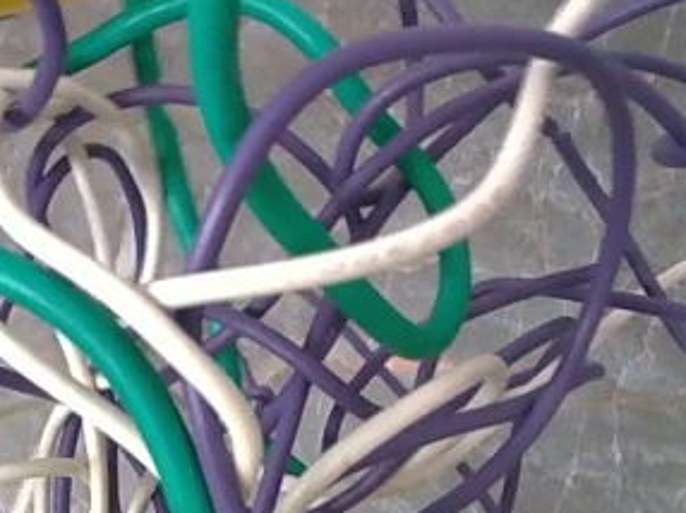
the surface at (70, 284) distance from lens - 7 cm
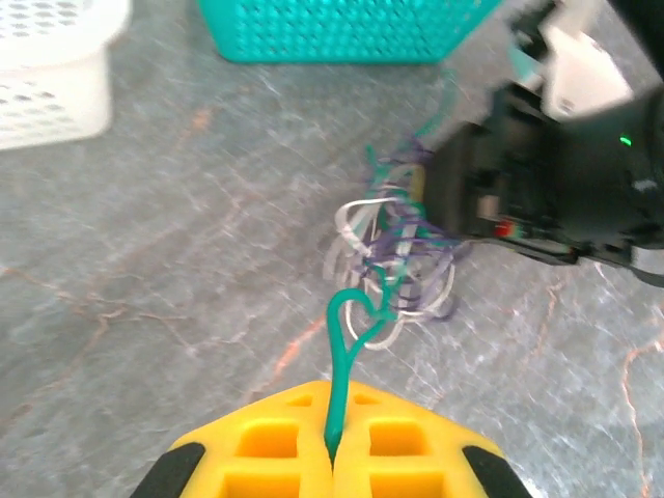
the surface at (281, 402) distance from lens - 8 cm
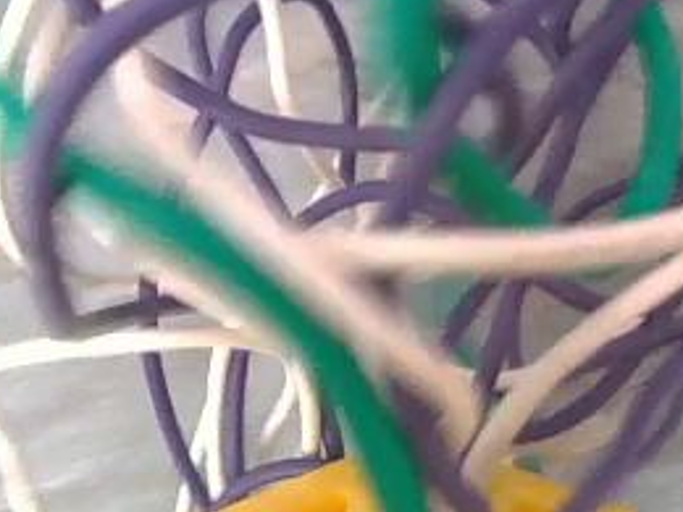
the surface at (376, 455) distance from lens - 7 cm
